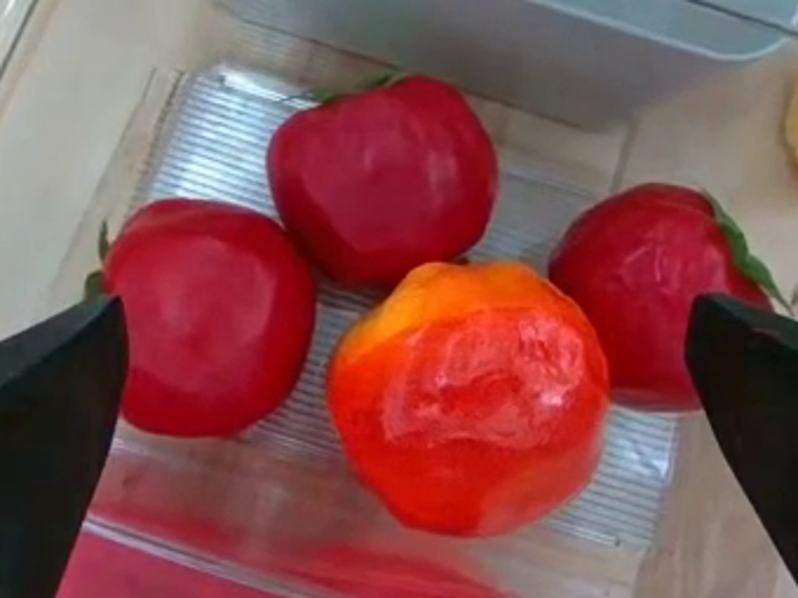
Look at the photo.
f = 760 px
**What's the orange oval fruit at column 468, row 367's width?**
70 millimeters

